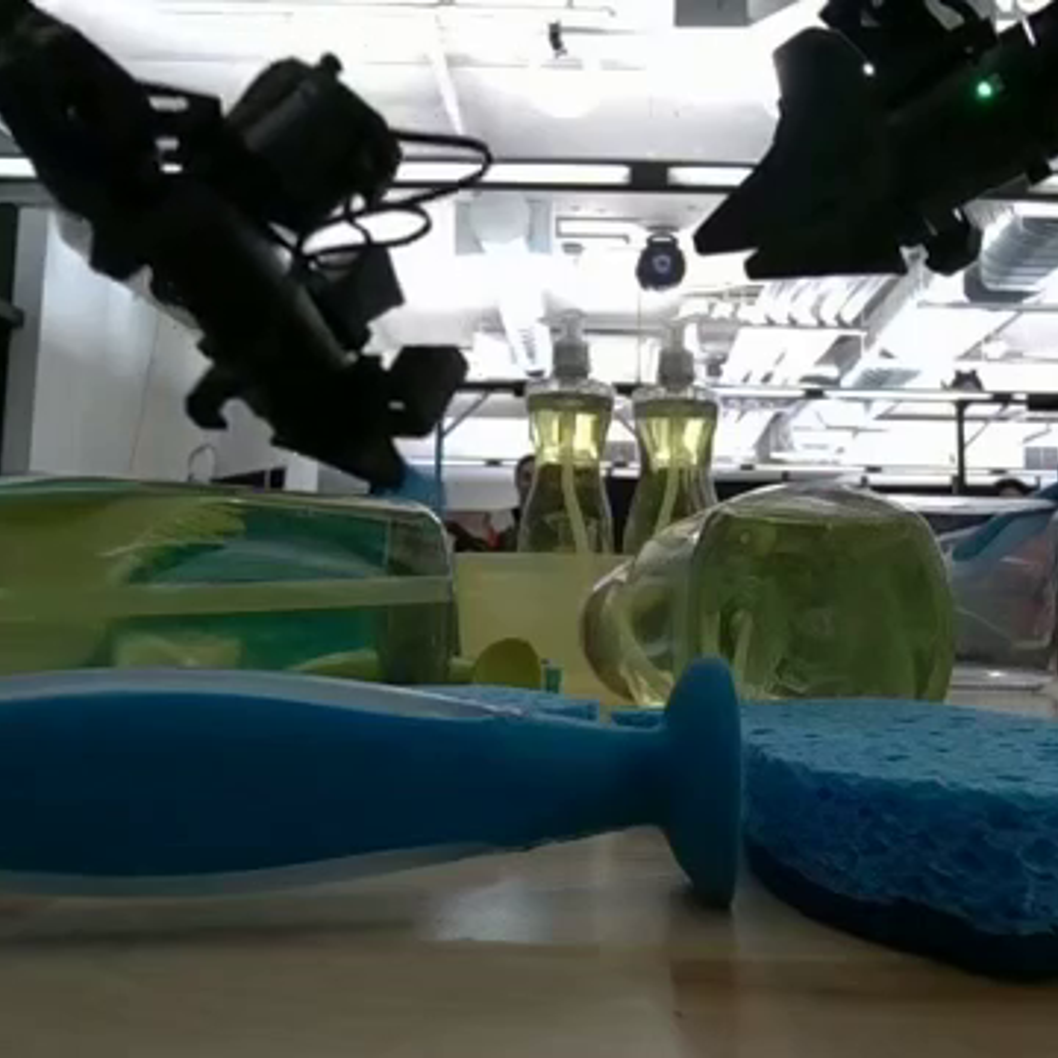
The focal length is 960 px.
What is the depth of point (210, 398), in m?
0.56
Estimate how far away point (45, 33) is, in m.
0.44
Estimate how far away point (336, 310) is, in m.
0.52
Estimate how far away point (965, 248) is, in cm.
48.4
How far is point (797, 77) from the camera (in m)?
0.36
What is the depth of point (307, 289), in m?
0.50
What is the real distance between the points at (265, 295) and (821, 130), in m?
0.28
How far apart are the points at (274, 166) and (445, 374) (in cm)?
12.7
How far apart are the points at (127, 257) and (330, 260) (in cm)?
14.5
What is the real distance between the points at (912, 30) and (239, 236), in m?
0.32
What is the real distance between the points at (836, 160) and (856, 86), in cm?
2.8
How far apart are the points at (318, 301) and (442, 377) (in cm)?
8.2
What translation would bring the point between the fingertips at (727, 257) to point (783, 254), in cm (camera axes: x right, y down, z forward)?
3.0, -0.5, 1.4
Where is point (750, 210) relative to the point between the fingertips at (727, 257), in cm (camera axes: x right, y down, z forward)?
0.4, -0.6, -5.1
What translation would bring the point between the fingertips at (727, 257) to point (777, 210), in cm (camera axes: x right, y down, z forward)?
1.4, -0.4, -5.9
